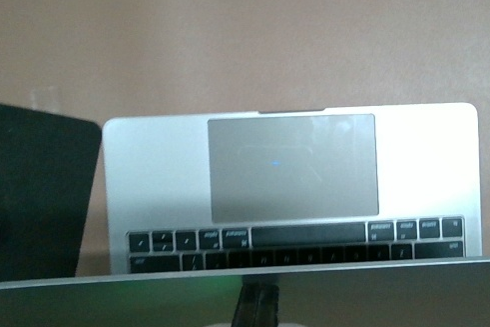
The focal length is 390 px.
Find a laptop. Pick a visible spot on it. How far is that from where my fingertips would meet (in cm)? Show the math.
Where the fingertips would meet: pixel (260, 308), depth ≈ 16.4 cm
Laptop: pixel (326, 187), depth ≈ 31.4 cm
Forward = object depth - fingertip depth = 31.4 - 16.4 = 15.0 cm
Right of the fingertips ≈ 4.5 cm
Down from the fingertips ≈ -4.2 cm
Straight-line distance = sqrt(forward^2 + right^2 + down^2) = sqrt(15.0^2 + 4.5^2 + (-4.2)^2) = 16.2 cm
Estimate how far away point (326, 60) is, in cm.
31.8
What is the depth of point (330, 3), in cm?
31.8
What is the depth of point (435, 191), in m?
0.316
